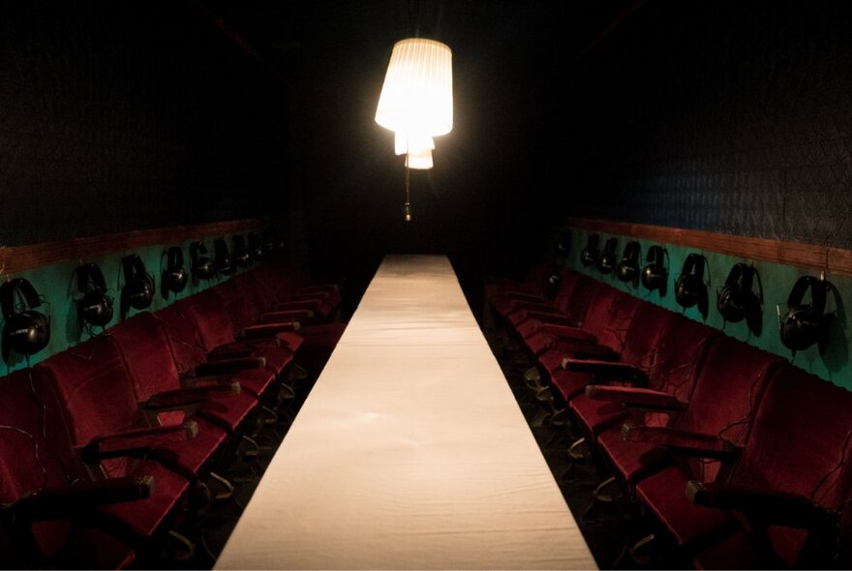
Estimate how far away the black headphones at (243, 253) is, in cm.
587.9
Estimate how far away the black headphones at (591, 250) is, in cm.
591.0
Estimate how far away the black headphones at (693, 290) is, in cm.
350.4
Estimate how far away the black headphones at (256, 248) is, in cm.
634.8
